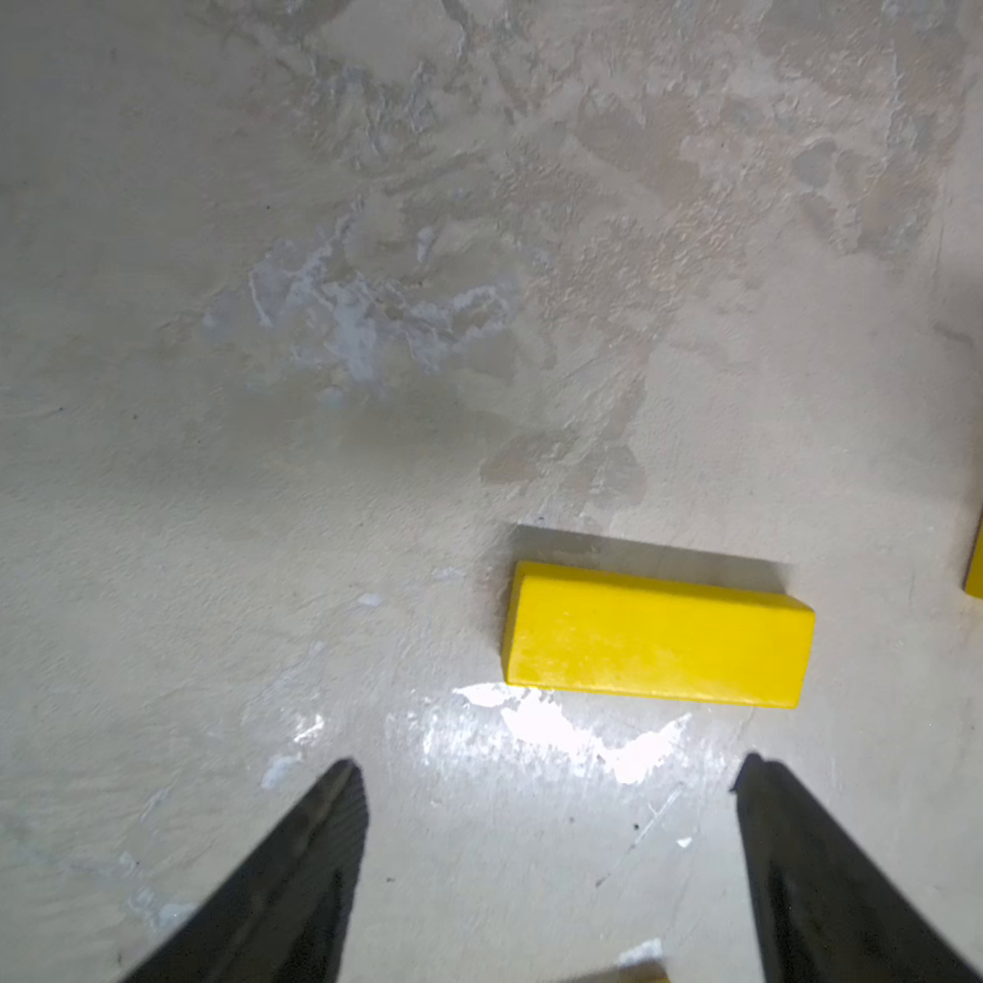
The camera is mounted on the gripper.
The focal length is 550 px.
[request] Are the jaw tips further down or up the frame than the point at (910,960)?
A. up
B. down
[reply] A
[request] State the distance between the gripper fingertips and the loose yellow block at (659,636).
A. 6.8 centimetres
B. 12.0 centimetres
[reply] A
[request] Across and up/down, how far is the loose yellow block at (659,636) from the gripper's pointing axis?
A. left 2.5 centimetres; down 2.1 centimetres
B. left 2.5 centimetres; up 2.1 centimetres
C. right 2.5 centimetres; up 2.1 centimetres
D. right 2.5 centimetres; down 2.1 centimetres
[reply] D
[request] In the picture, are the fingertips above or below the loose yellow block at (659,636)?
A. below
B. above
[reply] A
